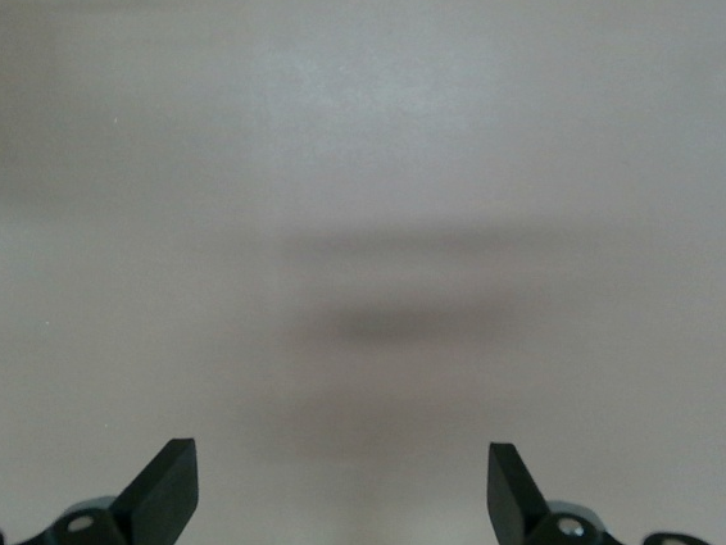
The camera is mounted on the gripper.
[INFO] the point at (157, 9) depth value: 497 millimeters
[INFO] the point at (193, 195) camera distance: 536 millimeters
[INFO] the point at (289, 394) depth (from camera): 580 millimeters
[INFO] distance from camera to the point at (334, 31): 493 millimeters
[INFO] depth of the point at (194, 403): 589 millimeters
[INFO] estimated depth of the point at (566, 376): 558 millimeters
